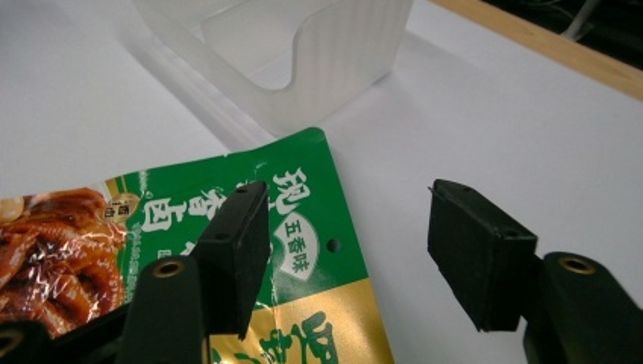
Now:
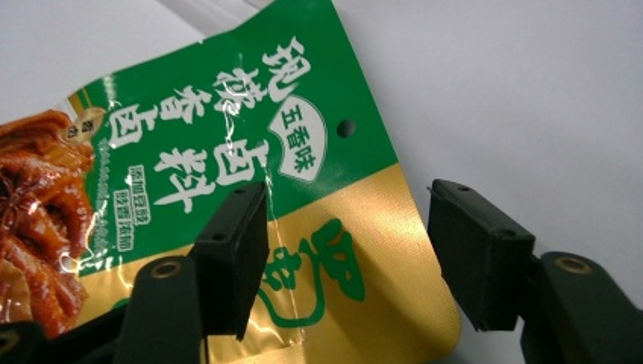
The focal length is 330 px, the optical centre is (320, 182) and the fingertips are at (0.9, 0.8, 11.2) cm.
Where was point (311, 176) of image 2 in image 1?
[305, 277]
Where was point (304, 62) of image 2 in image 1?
[305, 188]
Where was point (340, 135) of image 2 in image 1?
[328, 249]
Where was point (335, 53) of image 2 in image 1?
[329, 187]
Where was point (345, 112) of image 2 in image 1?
[333, 233]
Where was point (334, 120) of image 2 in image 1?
[325, 237]
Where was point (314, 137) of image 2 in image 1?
[309, 247]
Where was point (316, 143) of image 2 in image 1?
[310, 252]
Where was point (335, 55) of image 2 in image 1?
[329, 188]
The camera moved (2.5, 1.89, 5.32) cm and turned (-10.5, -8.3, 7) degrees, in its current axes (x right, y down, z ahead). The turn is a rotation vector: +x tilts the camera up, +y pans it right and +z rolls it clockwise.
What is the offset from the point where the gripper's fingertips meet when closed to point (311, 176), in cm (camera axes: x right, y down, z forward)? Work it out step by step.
Same point in image 1: (305, 277)
Lens distortion: small
Without the rotation = (305, 277) rotated by (10.5, 8.3, -7) degrees = (360, 213)
Parallax in x = 360 − 311 = 49 px
Pixels from centre = 360 − 320 = 40 px
Depth = (focal length × move right − pixels from centre × move ahead) ÷ parallax = (330 × 2.5 − 40 × 5.32) ÷ 49 = (825 − 212.8) ÷ 49 = 612.2 ÷ 49 = 12.5 cm
Right of the camera = (x − centre x) × depth ÷ focal length = (311 − 320) × 12.5 ÷ 330 = -0.3 cm
Down from the camera = (y − centre y) × depth ÷ focal length = (176 − 182) × 12.5 ÷ 330 = -0.2 cm
Offset = (right, down, depth) − fingertips = (-0.3, -0.2, 12.5) − (0.9, 0.8, 11.2) = (-1.2, -1.0, 1.3) cm
Between the fingers? no
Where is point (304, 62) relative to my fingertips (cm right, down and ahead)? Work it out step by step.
Same point in image 1: (305, 188)
Lens distortion: small
Without the rotation = (305, 188) rotated by (10.5, 8.3, -7) degrees = (350, 126)
Parallax in y = 126 − 62 = 64 px
Pixels from centre = 126 − 182 = -56 px
Depth = (focal length × move down − pixels from centre × move ahead) ÷ parallax = (330 × 1.89 − (-56) × 5.32) ÷ 64 = (623.7 − (-297.92)) ÷ 64 = 921.62 ÷ 64 = 14.4 cm
Right of the camera = (x − centre x) × depth ÷ focal length = (304 − 320) × 14.4 ÷ 330 = -0.7 cm
Down from the camera = (y − centre y) × depth ÷ focal length = (62 − 182) × 14.4 ÷ 330 = -5.2 cm
Offset = (right, down, depth) − fingertips = (-0.7, -5.2, 14.4) − (0.9, 0.8, 11.2) = (-1.6, -6.0, 3.2) cm
Between the fingers? no
